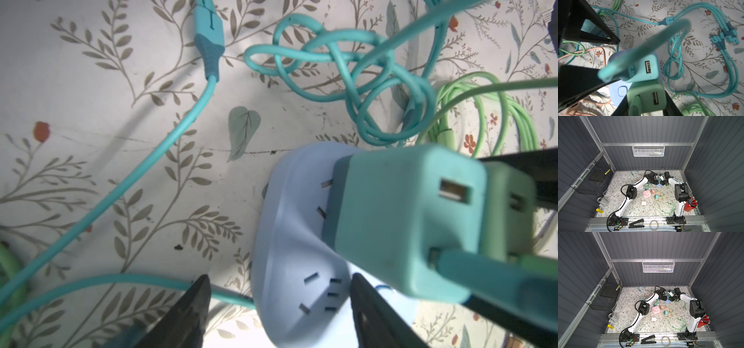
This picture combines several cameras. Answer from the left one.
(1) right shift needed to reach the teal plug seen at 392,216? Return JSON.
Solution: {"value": true}
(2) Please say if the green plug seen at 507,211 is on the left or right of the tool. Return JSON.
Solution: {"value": "right"}
